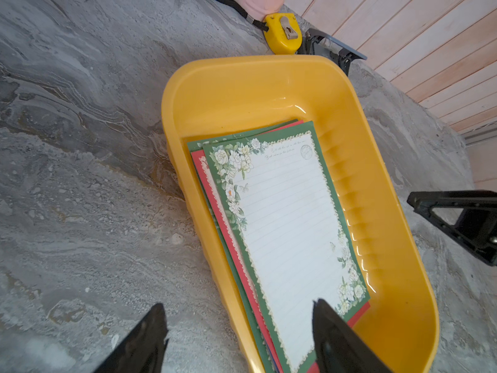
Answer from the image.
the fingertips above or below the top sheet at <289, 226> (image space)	below
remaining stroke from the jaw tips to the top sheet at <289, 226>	5.1 in
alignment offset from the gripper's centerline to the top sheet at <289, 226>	right: 2.2 in; down: 2.0 in
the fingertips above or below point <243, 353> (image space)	above
